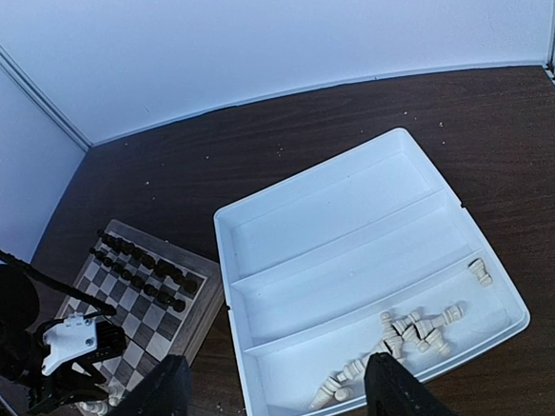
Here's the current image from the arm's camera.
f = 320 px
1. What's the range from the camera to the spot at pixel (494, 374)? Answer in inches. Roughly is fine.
9 inches
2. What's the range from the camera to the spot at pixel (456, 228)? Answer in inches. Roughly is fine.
13 inches
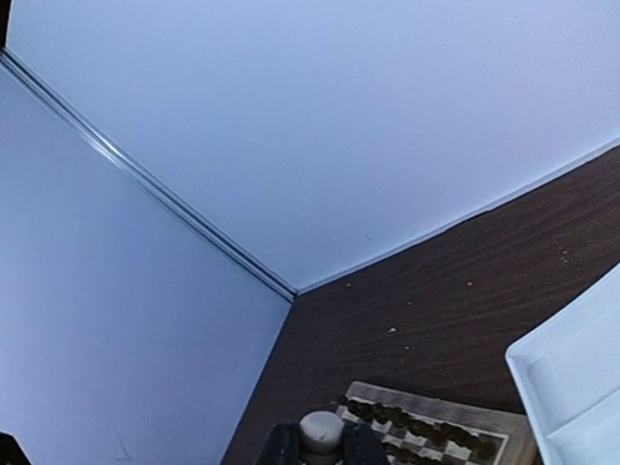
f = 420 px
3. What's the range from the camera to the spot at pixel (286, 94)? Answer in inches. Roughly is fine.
25 inches
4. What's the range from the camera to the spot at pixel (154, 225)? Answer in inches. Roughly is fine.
35 inches
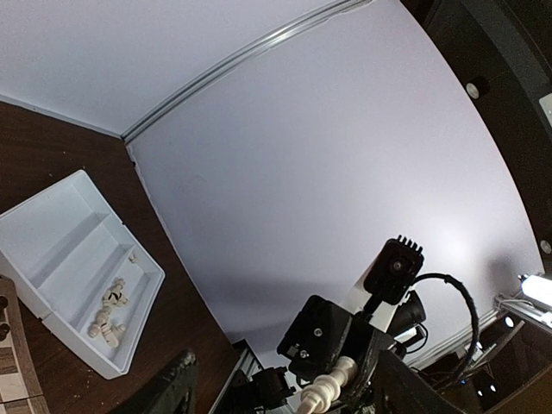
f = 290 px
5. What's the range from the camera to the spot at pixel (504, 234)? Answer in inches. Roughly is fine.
27 inches
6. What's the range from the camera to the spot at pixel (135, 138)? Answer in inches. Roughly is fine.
32 inches
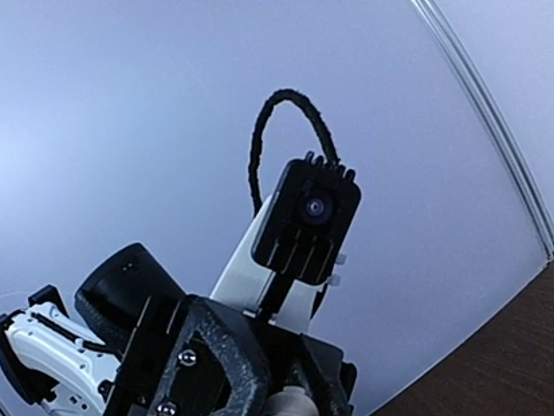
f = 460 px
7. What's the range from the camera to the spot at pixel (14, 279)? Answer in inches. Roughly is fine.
24 inches
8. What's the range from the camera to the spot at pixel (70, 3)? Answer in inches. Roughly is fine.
25 inches
